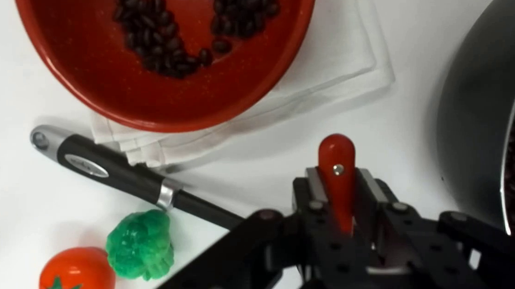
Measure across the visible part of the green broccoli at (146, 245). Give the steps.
True size: about 5.0 cm
Endpoints: (105, 250), (171, 242)
Apparent size = sqrt((171 - 105)^2 + (250 - 242)^2) = 66 px
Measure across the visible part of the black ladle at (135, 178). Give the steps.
True size: about 2.3 cm
Endpoints: (128, 194), (141, 166)
Apparent size = sqrt((141 - 128)^2 + (194 - 166)^2) = 31 px
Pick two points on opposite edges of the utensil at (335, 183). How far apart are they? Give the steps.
True size: about 1.5 cm
Endpoints: (323, 183), (354, 184)
Apparent size = sqrt((354 - 323)^2 + (184 - 183)^2) = 31 px
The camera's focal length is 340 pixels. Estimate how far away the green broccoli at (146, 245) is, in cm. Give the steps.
Distance from the camera = focal length * true size / apparent size = 340 * 5.0 / 66 = 25.8 cm
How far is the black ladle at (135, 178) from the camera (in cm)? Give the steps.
Distance from the camera = focal length * true size / apparent size = 340 * 2.3 / 31 = 25.2 cm
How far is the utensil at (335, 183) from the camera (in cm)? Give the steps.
Distance from the camera = focal length * true size / apparent size = 340 * 1.5 / 31 = 16.5 cm
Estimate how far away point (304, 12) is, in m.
0.17
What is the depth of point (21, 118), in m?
0.28
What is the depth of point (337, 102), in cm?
24.0
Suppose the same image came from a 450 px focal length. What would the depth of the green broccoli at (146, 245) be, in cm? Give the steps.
Distance from the camera = focal length * true size / apparent size = 450 * 5.0 / 66 = 34.1 cm
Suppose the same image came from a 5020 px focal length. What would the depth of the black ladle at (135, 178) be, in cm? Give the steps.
Distance from the camera = focal length * true size / apparent size = 5020 * 2.3 / 31 = 372.5 cm
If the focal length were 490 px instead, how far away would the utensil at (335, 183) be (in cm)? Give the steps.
Distance from the camera = focal length * true size / apparent size = 490 * 1.5 / 31 = 23.7 cm
